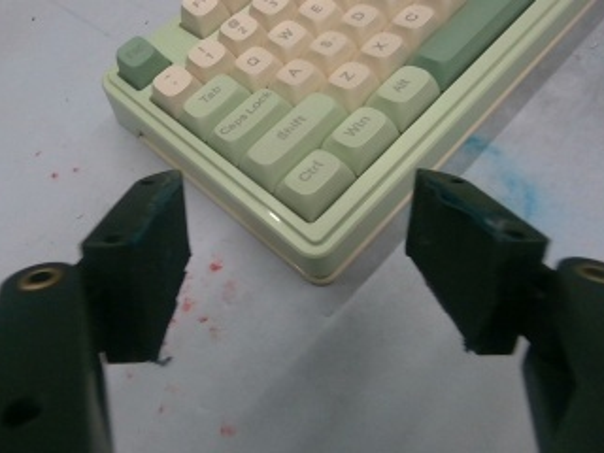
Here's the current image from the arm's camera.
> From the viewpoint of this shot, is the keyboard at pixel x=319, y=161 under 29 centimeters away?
yes
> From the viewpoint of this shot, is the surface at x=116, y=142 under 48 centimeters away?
yes
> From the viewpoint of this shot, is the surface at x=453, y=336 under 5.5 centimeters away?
no
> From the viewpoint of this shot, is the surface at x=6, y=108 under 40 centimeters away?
yes
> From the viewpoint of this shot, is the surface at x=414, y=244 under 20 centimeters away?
yes
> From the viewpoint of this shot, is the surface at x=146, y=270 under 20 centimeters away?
yes
